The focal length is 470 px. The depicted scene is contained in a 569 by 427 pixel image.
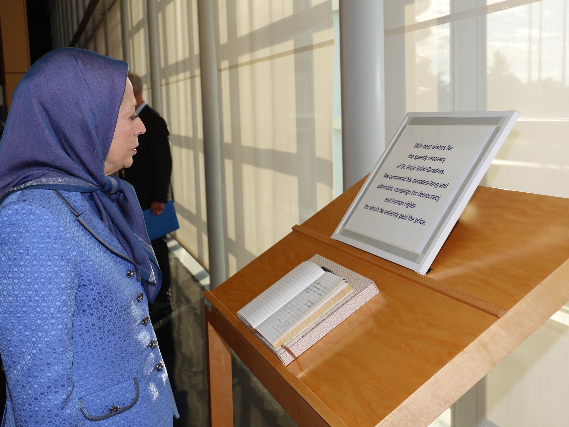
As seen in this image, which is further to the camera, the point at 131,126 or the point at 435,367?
the point at 131,126

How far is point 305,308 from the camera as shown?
1.04m

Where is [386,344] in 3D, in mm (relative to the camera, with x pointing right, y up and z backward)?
(198, -252, -901)

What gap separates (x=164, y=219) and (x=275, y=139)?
1.15 meters

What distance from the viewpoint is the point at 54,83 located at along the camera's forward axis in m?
0.98

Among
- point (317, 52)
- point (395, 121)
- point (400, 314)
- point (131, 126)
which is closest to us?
point (400, 314)

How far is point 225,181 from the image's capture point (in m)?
3.61

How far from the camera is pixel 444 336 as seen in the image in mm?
851

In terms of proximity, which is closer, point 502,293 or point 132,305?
point 502,293

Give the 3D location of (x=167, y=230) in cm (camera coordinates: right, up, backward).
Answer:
(-85, -13, -342)

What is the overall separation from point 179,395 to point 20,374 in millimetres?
1747

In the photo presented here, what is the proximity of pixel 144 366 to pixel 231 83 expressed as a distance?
2466 mm

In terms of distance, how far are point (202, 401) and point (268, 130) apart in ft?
5.12

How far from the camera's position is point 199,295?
3.94 metres

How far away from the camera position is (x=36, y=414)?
89 centimetres

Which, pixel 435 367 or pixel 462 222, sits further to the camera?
pixel 462 222

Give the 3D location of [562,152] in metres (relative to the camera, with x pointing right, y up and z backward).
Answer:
(0.77, 0.17, -1.29)

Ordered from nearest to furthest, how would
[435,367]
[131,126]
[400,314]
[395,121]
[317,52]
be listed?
[435,367]
[400,314]
[131,126]
[395,121]
[317,52]

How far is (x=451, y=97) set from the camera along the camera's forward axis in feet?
5.27

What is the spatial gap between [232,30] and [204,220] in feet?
6.38

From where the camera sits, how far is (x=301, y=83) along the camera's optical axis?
2429mm

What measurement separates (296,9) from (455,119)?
61.3 inches

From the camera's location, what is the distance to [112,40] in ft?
25.9
